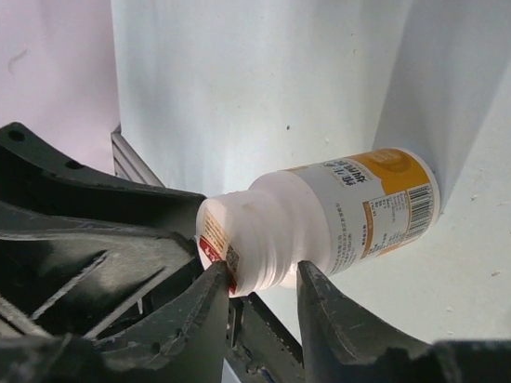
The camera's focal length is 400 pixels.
Q1. The white bottle: still ahead of the fingertips after they advance 30 mm in the direction they face?
A1. no

